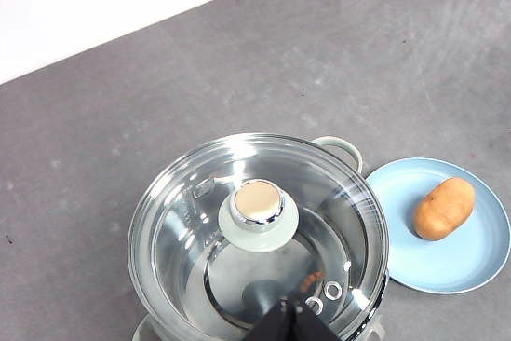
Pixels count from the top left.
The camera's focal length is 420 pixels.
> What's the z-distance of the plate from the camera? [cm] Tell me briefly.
It's roughly 53.1cm from the lens.
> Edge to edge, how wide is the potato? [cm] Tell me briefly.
5.3cm, roughly.
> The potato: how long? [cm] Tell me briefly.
Approximately 9.0cm.
